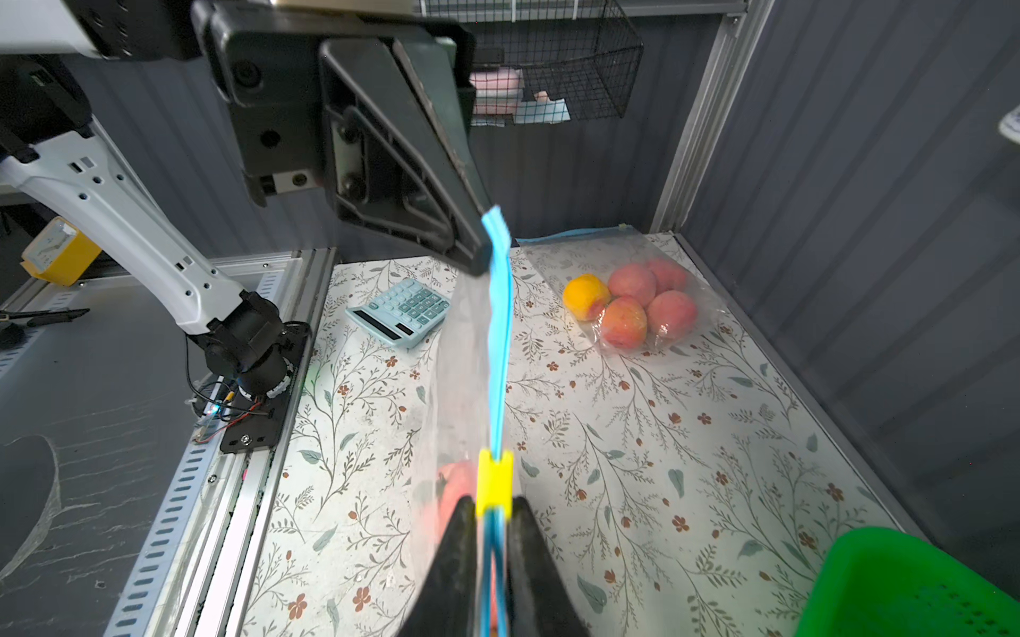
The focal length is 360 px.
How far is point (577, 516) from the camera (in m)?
0.409
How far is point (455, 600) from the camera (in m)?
0.062
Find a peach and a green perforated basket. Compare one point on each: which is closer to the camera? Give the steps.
Peach: pixel (632, 282), depth ≈ 55.2 cm
Green perforated basket: pixel (890, 587), depth ≈ 30.9 cm
Compare the depths: 30.9 < 55.2
Closer to the camera: green perforated basket
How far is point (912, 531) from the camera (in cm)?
39.0
